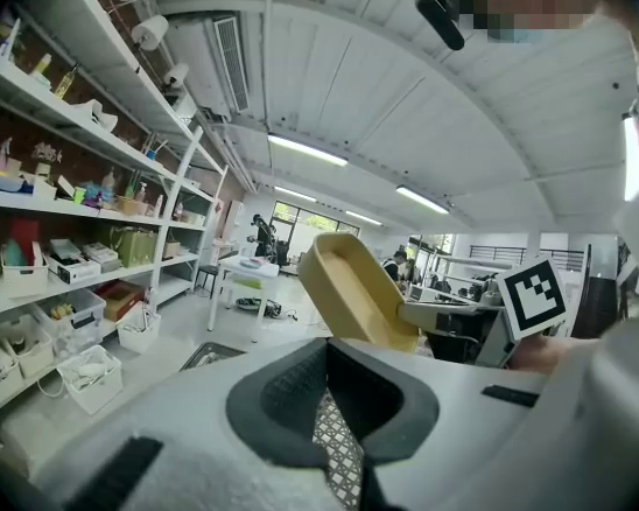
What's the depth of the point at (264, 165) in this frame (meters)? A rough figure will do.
In camera coordinates, the point at (264, 165) has a depth of 4.2 m.
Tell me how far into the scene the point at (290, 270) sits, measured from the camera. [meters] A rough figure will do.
The picture puts the point at (290, 270) at a depth of 5.2 m.
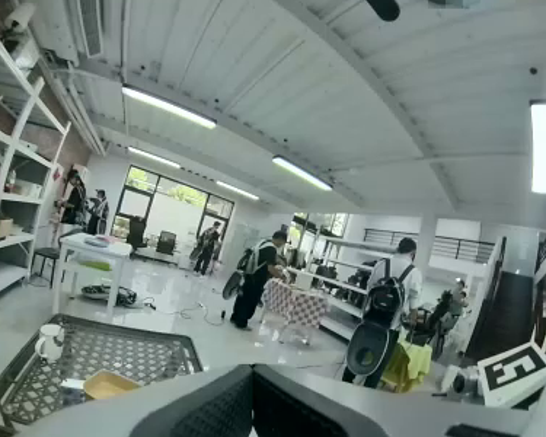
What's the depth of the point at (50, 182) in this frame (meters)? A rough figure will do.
In camera coordinates, the point at (50, 182) has a depth of 2.0 m.
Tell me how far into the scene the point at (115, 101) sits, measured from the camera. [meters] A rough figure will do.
The picture puts the point at (115, 101) at a depth of 3.1 m.
